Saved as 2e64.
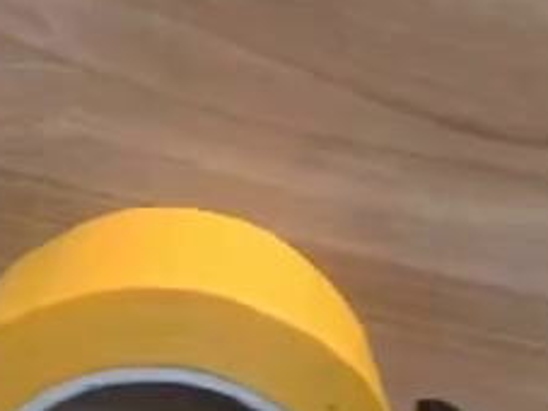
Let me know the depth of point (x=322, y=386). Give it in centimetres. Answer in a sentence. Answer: Point (x=322, y=386) appears at a camera distance of 8.6 cm.
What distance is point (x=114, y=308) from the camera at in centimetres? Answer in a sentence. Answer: From the lens, point (x=114, y=308) is about 8.3 cm away.
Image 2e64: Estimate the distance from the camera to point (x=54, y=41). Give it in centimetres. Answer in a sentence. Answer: From where the picture was taken, point (x=54, y=41) is about 10.0 cm away.
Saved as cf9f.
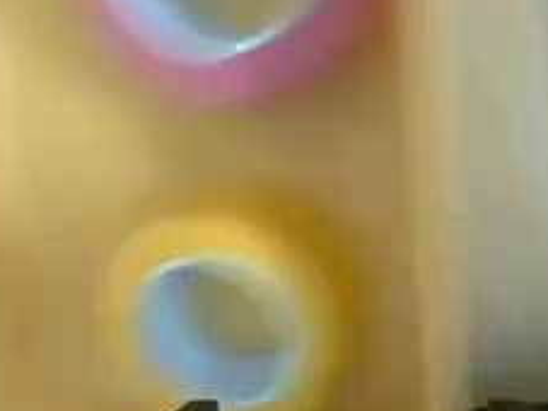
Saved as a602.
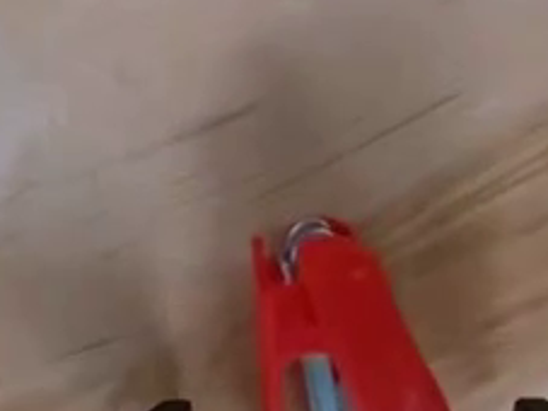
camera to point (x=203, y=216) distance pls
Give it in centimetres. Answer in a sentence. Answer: The camera sees point (x=203, y=216) at a depth of 10.8 cm.
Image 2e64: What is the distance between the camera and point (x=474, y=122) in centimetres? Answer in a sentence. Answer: The z-distance from the camera to point (x=474, y=122) is 10.5 cm.
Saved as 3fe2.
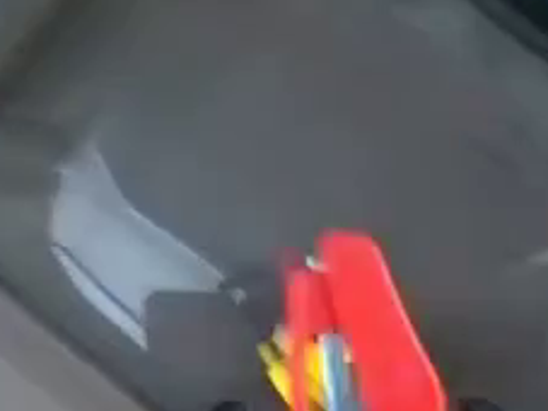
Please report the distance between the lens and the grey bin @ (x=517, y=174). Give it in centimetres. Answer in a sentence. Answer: From where the picture was taken, the grey bin @ (x=517, y=174) is about 17.6 cm away.
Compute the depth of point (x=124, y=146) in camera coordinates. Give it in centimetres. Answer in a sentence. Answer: The z-distance from the camera to point (x=124, y=146) is 18.5 cm.
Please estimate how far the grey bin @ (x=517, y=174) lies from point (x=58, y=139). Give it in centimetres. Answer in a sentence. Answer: The real-world distance between the grey bin @ (x=517, y=174) and point (x=58, y=139) is approximately 10.6 cm.
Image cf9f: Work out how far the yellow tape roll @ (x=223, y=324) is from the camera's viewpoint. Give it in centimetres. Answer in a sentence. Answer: Measured from the camera, the yellow tape roll @ (x=223, y=324) is 20.9 cm away.
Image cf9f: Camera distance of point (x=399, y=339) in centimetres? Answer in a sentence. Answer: The z-distance from the camera to point (x=399, y=339) is 19.6 cm.
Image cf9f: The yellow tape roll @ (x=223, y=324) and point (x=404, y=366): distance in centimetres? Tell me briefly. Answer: Straight-line distance, the yellow tape roll @ (x=223, y=324) to point (x=404, y=366): 4.9 cm.
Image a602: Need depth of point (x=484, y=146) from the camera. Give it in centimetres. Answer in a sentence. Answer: From the lens, point (x=484, y=146) is about 11.0 cm away.
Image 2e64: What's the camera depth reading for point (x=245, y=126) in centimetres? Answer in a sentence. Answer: The estimated depth of point (x=245, y=126) from the camera is 10.4 cm.
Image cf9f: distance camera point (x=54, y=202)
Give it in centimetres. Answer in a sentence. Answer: From the lens, point (x=54, y=202) is about 21.6 cm away.
